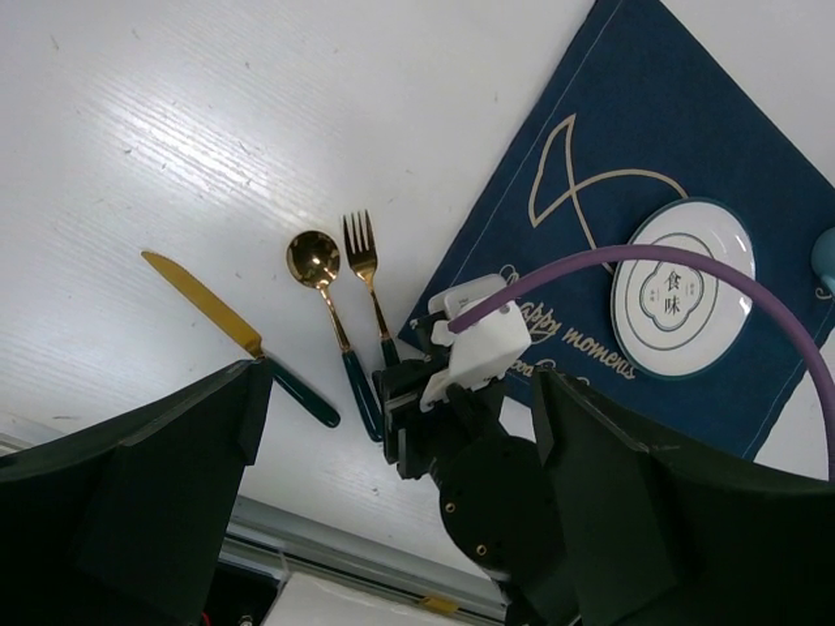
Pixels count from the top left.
[request] Does the knife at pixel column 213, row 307 lie closer than 39 centimetres to the tips of the claw? Return a boolean.
[reply] True
